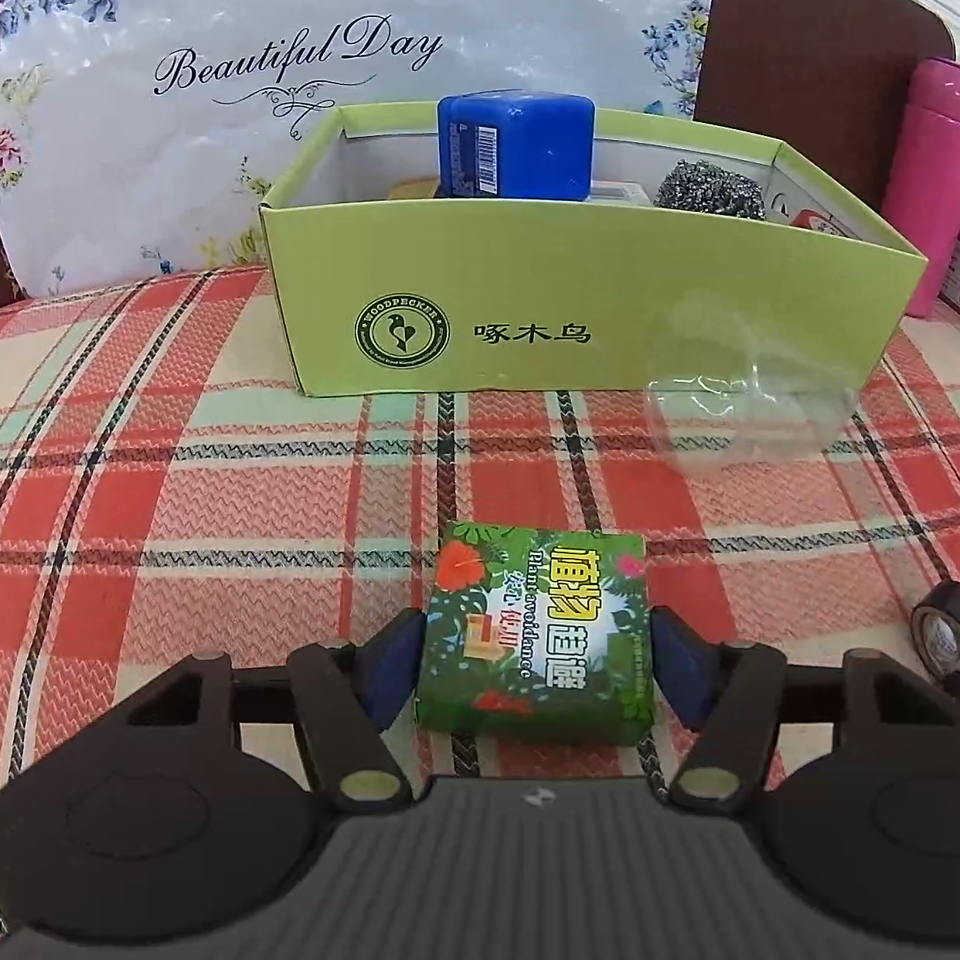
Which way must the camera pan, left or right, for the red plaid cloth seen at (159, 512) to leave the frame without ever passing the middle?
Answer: right
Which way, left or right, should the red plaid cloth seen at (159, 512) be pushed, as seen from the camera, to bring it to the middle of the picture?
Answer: right
